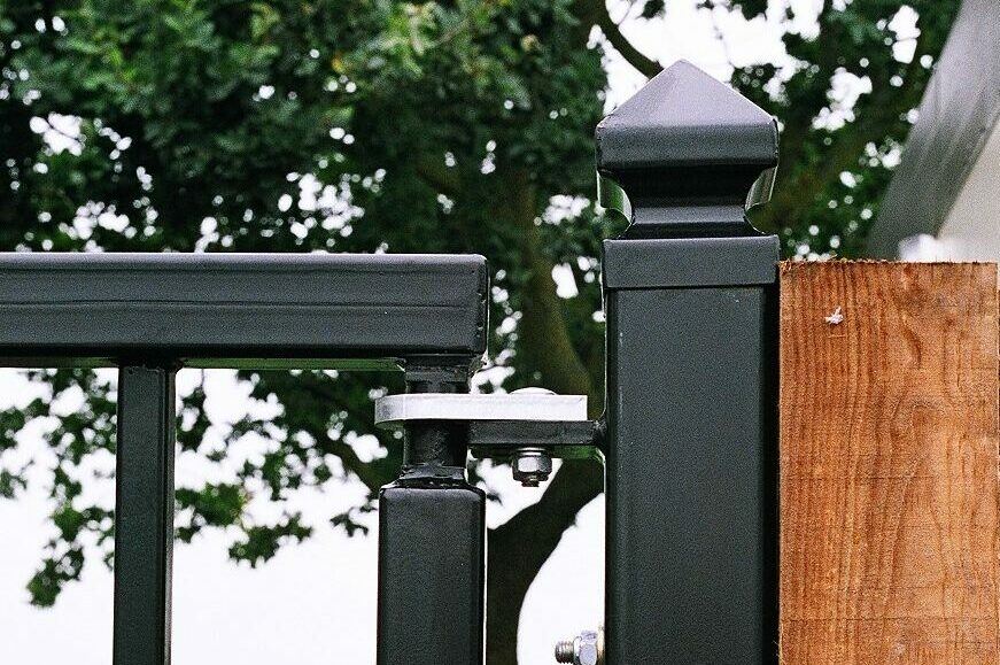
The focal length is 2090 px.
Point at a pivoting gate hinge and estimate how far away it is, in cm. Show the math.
Pixel: (506, 425)
Opposite edges: (376, 404), (601, 439)
Apparent size = √((601 − 376)² + (439 − 404)²) = 228 px
Actual size ≈ 11.0 cm
Depth = focal length × actual size ÷ apparent size = 2090 × 11.0 ÷ 228 = 100.8 cm
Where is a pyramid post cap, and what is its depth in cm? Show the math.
Pixel: (687, 126)
Opposite edges: (597, 129), (776, 124)
Apparent size = √((776 − 597)² + (129 − 124)²) = 179 px
Actual size ≈ 8.6 cm
Depth = focal length × actual size ÷ apparent size = 2090 × 8.6 ÷ 179 = 100.4 cm
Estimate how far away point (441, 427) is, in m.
1.011
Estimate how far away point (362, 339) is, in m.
1.001
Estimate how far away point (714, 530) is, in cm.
97.5
